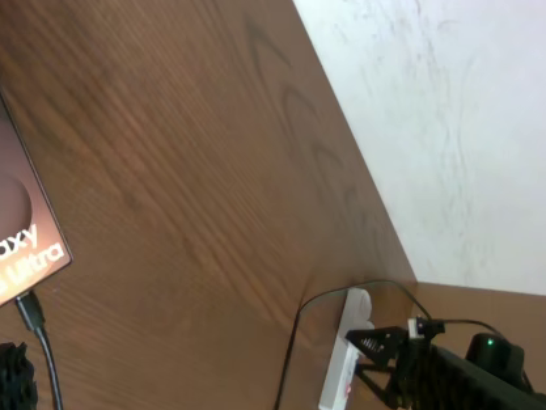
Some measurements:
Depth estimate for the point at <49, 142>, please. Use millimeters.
approx. 272 millimeters
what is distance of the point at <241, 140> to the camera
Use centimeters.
approx. 45.9 centimeters
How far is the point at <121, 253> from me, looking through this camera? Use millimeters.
approx. 326 millimeters
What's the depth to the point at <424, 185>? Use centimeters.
approx. 80.2 centimeters
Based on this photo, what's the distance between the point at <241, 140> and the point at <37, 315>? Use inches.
approx. 10.6 inches
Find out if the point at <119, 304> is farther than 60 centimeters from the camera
no
